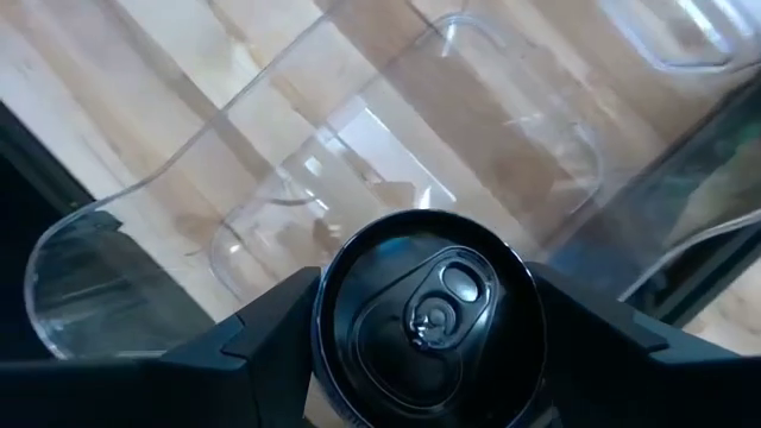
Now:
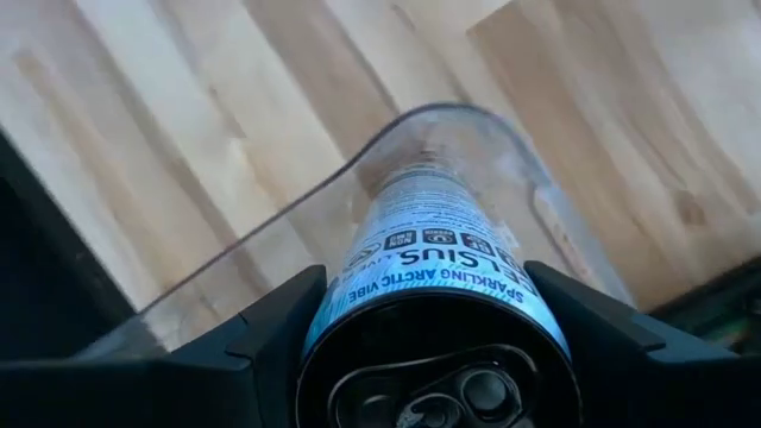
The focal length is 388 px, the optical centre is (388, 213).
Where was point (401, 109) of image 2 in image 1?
out of view
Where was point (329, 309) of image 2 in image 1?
moved
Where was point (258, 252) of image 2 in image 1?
[275, 158]
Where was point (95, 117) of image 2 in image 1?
[83, 43]
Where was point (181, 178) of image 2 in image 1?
[183, 93]
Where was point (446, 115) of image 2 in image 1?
out of view
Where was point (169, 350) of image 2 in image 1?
[185, 290]
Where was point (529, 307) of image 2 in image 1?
moved
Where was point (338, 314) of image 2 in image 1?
moved
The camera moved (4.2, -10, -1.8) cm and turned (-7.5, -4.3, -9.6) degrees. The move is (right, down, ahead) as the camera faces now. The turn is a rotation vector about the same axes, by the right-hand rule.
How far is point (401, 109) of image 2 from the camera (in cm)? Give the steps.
Same point in image 1: out of view, so can't triangulate
Estimated depth ~ 23.1 cm
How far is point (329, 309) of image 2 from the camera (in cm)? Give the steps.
Same point in image 1: it moved, so can't triangulate
Estimated depth ~ 7.5 cm
